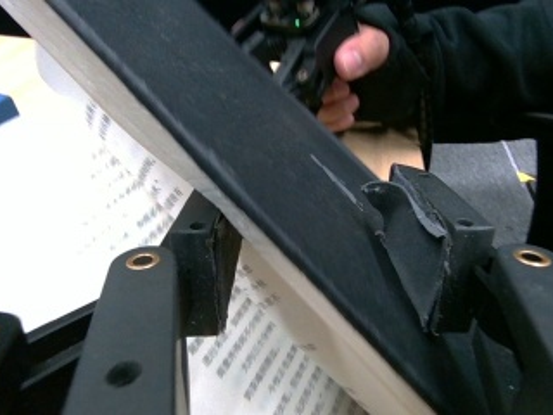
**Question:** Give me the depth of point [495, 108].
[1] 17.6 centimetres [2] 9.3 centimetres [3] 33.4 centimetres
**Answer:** 3

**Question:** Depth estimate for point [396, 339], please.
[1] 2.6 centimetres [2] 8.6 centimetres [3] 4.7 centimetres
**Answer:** 2

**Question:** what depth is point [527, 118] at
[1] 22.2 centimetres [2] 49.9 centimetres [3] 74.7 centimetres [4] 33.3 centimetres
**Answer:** 4

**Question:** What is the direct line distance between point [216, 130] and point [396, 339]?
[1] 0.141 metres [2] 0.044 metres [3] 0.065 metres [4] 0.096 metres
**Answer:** 3

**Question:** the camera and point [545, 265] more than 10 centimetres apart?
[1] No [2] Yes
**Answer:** 1

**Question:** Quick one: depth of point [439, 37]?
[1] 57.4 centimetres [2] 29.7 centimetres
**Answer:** 2

